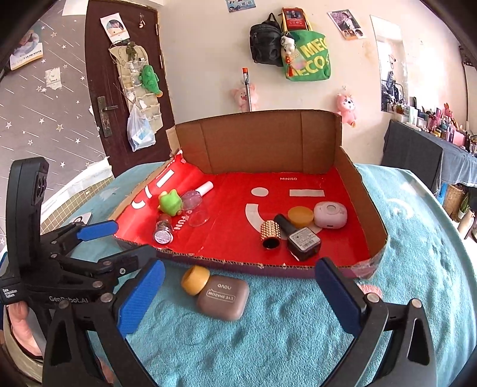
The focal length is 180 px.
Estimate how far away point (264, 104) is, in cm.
120.1
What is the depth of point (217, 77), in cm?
113.5
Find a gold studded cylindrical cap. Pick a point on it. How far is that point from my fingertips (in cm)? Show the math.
Where the fingertips would meet: at (240, 257), depth ≈ 12.9 cm
Gold studded cylindrical cap: at (269, 229), depth ≈ 22.3 cm
Ahead = object depth - fingertip depth = 22.3 - 12.9 = 9.4 cm
Right of the fingertips ≈ 3.6 cm
Down from the fingertips ≈ -0.9 cm
Total distance = √(ahead² + right² + down²) = √(9.4² + 3.6² + (-0.9)²) = 10.1 cm
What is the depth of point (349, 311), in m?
0.063
